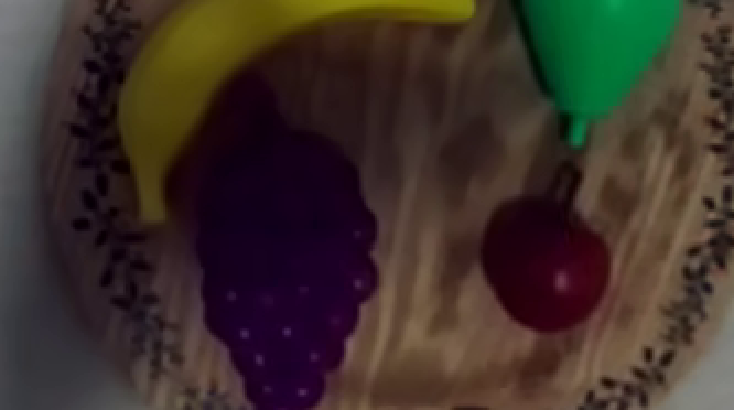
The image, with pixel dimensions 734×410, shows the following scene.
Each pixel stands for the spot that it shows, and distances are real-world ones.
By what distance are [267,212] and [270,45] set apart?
0.06 m

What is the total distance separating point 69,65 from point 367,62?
0.11 metres

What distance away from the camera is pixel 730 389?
0.36 metres

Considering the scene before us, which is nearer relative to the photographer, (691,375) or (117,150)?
(117,150)

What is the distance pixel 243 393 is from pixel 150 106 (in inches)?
4.42

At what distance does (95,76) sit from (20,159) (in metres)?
0.05

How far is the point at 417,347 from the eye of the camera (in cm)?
32.4

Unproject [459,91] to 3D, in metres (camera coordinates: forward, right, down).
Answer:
(0.311, 0.034, -0.042)

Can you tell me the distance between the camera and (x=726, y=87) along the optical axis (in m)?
0.32

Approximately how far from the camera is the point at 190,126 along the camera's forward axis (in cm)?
29.2

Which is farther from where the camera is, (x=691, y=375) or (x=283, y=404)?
(x=691, y=375)

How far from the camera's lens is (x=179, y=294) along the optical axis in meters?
0.31

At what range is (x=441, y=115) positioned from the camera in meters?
0.31

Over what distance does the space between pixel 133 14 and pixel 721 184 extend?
23.8 centimetres

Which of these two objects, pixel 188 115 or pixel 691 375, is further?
pixel 691 375

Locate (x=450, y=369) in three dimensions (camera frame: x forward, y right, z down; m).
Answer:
(0.327, 0.032, 0.064)

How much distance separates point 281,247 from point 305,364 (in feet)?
0.13

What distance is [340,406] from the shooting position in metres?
0.32

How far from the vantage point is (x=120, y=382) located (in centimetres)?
32.4

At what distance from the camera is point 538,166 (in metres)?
0.32

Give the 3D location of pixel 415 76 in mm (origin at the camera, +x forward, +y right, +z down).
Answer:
(309, 17, -47)
